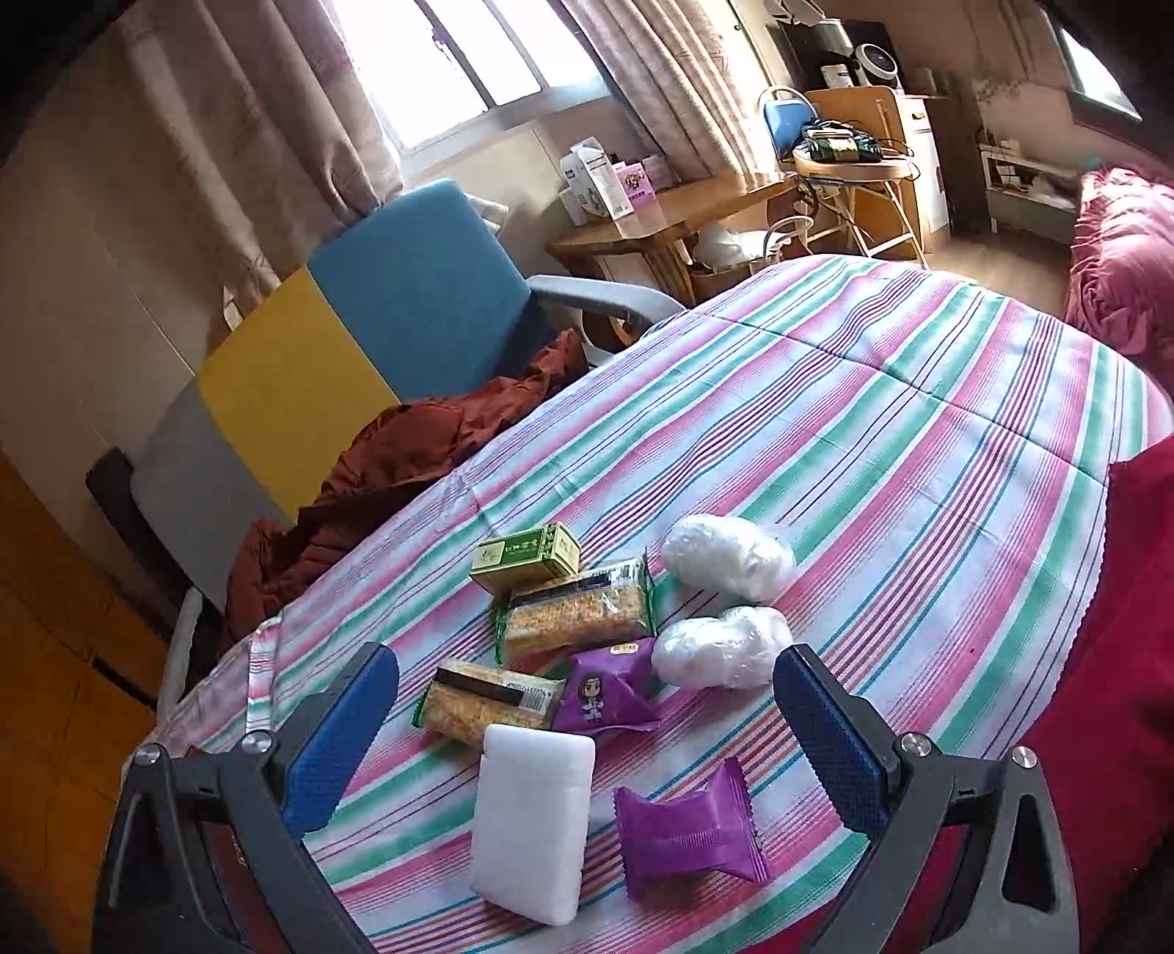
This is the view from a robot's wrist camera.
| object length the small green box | 81 mm |
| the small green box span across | 38 mm |
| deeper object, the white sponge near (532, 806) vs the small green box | the small green box |
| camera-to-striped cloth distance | 251 mm |
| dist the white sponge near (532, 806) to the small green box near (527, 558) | 161 mm |
